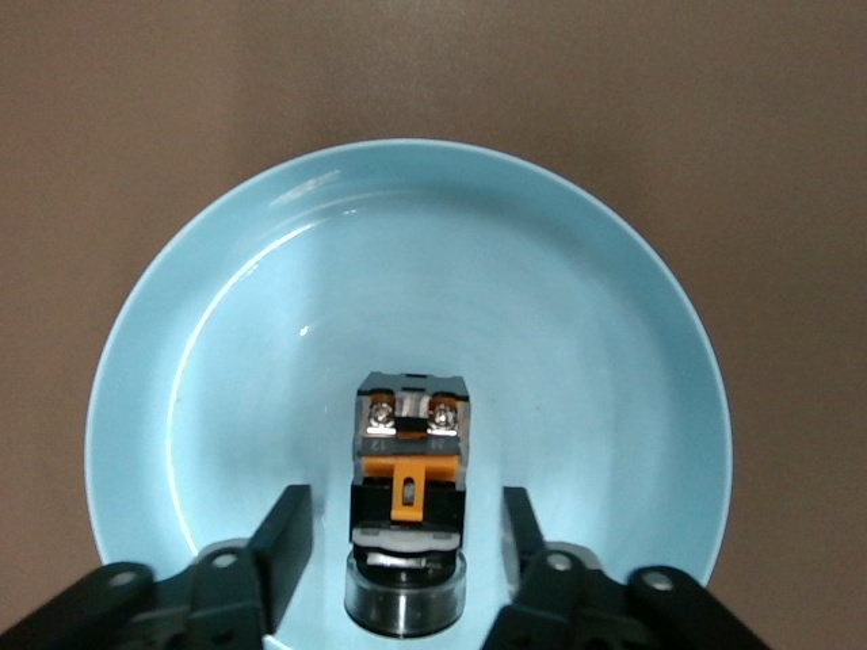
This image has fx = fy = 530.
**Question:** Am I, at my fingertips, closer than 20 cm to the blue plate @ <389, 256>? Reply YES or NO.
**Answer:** YES

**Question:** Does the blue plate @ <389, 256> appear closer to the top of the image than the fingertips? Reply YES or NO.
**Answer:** YES

